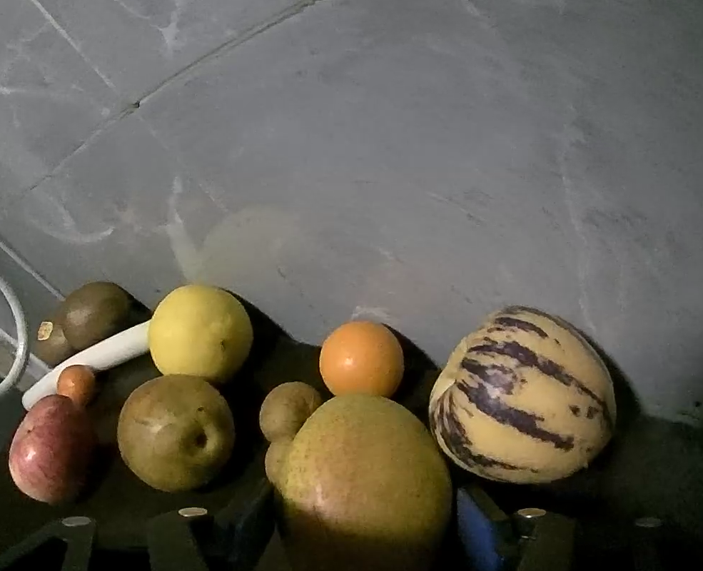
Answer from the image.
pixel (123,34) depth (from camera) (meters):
0.142
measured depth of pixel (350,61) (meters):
0.114
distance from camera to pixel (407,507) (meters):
0.118
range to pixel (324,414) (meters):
0.139
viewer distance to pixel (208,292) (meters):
0.263
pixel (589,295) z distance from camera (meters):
0.131
